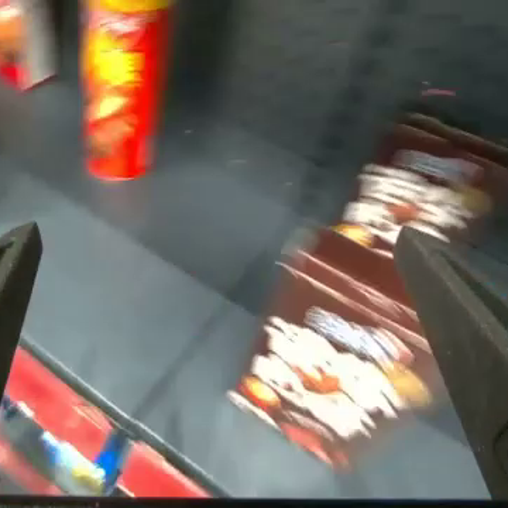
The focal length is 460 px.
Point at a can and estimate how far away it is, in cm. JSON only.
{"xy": [126, 30], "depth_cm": 36.8}
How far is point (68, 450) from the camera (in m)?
0.319
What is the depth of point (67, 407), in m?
0.329
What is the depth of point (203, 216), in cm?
46.2
